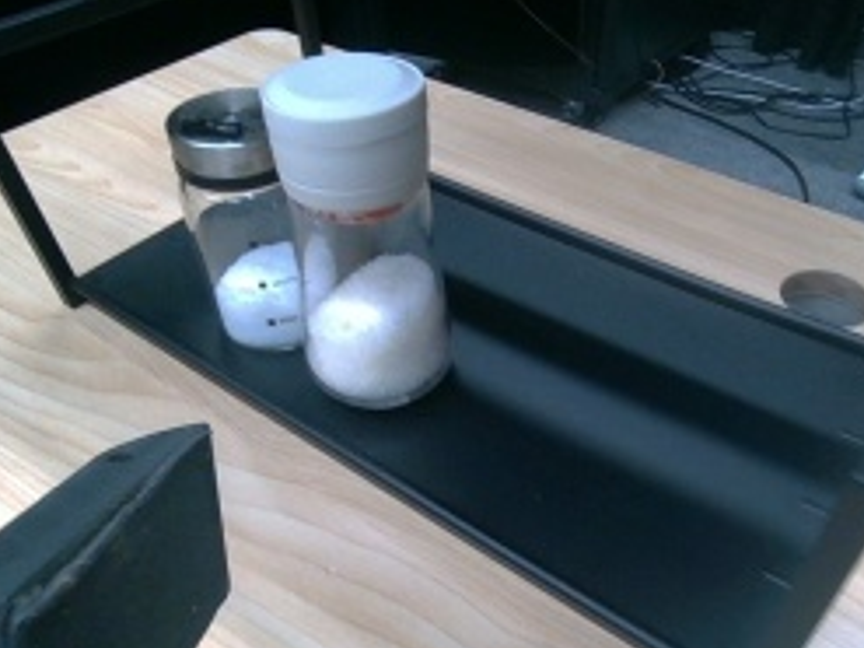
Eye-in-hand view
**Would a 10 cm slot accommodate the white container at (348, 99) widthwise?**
yes

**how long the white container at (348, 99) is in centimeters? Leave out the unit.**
14.0

